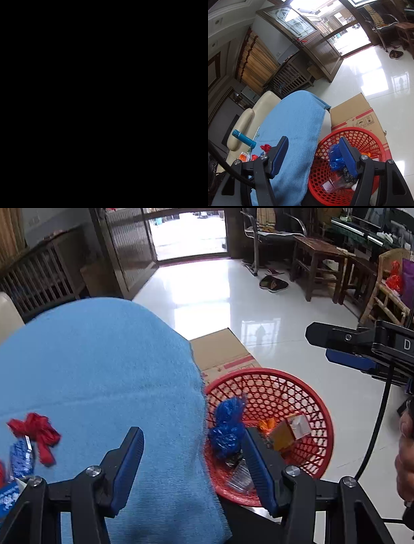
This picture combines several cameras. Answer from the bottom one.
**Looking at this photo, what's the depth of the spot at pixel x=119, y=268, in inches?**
57 inches

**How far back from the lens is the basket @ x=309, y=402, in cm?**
34 centimeters

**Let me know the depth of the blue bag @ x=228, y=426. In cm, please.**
35 centimeters

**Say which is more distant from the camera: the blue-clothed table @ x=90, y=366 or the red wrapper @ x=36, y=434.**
The blue-clothed table

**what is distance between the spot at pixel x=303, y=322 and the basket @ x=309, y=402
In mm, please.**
1209 millimeters

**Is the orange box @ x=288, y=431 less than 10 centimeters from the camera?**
Nope

